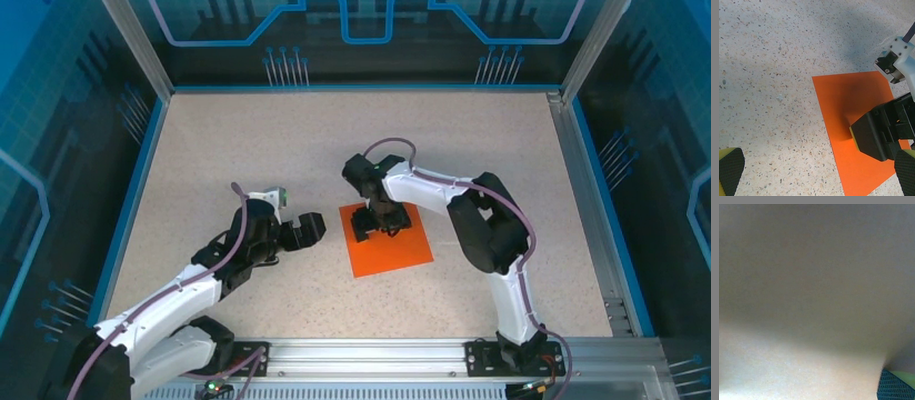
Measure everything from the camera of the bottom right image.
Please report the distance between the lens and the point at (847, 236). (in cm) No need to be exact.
7

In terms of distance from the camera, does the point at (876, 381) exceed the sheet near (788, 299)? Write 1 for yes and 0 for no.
1

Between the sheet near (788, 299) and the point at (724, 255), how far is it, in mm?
25

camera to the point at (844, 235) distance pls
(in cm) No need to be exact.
7

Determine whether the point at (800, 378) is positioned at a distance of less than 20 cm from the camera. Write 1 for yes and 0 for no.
1

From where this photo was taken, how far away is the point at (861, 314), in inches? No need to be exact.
3

